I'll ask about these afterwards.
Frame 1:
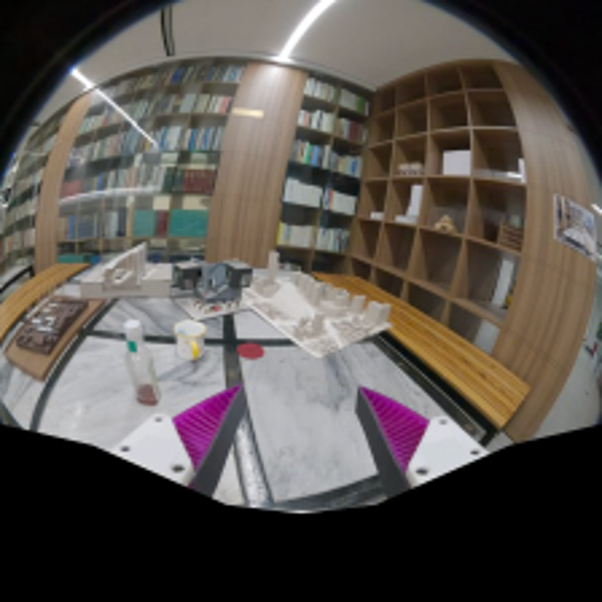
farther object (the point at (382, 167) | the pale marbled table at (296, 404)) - the point at (382, 167)
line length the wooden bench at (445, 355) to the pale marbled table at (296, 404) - 3 feet
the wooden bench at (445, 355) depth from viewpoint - 4 feet
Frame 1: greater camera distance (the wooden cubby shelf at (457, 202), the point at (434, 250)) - the point at (434, 250)
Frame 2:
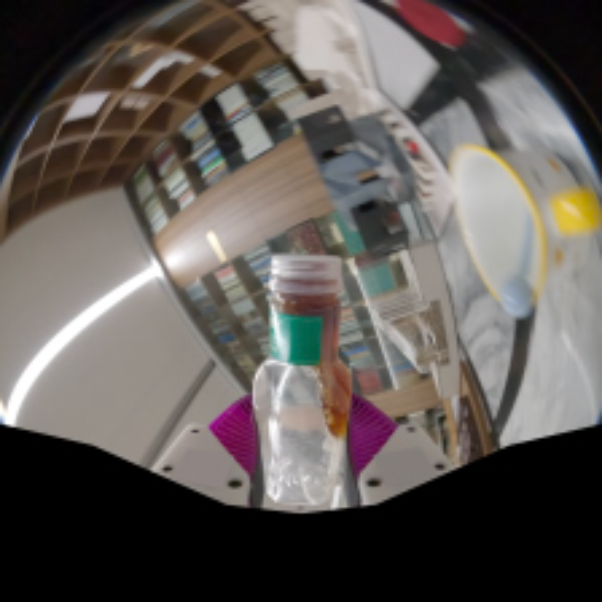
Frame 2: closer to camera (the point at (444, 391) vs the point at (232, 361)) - the point at (444, 391)
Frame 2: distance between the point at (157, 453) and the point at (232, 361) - 6 feet
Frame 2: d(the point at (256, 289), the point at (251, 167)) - 4 feet
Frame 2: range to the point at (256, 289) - 8 feet
